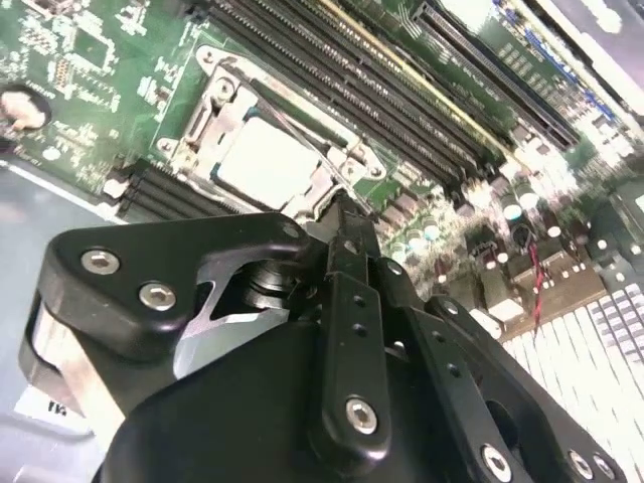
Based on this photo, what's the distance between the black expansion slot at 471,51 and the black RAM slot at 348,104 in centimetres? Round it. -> 5 centimeters
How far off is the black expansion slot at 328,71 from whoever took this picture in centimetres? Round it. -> 17 centimeters
